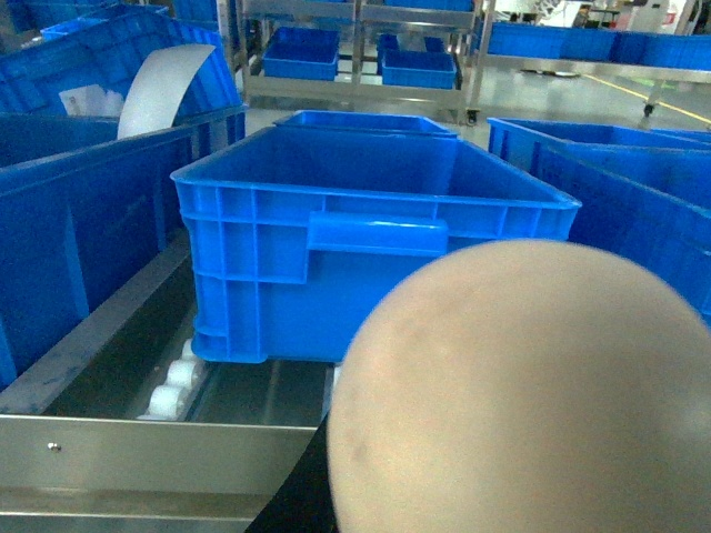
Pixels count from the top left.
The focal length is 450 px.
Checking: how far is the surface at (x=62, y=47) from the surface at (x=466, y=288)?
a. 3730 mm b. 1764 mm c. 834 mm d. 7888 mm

c

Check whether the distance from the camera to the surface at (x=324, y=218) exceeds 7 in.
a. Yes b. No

a

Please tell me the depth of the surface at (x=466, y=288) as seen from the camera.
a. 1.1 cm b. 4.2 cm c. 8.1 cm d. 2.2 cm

c

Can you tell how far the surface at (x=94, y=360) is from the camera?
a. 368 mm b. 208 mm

a

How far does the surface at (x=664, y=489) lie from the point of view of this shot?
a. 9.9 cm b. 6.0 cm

b

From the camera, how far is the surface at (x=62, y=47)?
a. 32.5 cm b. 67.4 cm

b

